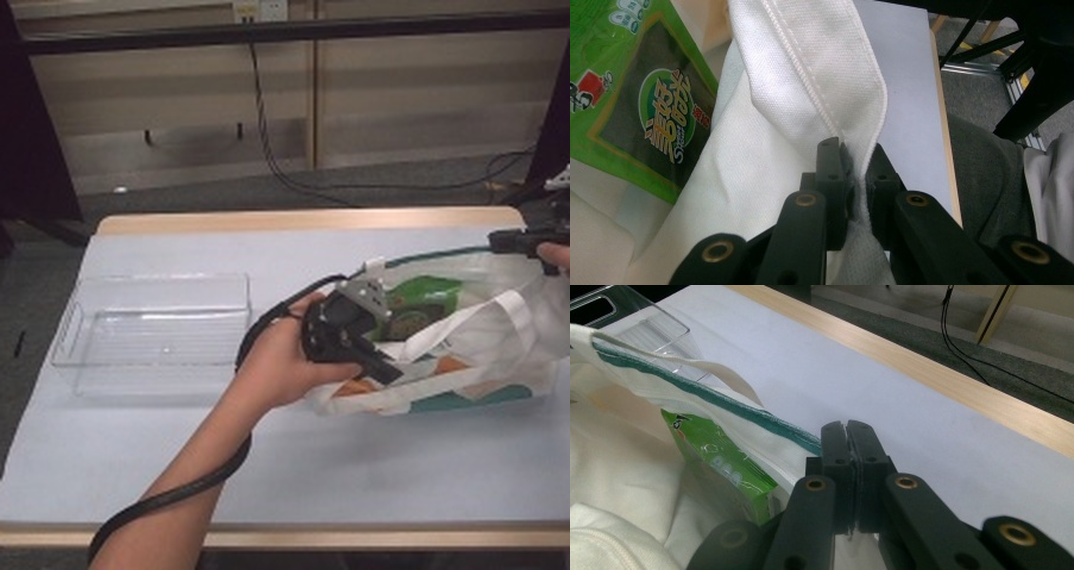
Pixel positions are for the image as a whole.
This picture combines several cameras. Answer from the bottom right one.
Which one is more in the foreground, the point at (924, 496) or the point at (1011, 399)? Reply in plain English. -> The point at (924, 496) is closest.
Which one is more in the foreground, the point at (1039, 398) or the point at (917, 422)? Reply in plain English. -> The point at (917, 422) is closest.
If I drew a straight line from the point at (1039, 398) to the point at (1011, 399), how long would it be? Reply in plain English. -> The distance is about 112.0 cm.
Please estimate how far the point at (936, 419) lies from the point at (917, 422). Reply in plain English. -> My estimate is 2.5 cm.
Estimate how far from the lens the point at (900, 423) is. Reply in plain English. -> It's roughly 33.0 cm from the lens.
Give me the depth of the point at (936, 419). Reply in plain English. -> That's 32.9 cm.
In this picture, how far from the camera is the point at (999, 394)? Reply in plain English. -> Estimated at 36.7 cm.
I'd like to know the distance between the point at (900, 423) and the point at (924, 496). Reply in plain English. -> Roughly 27.8 cm in a straight line.
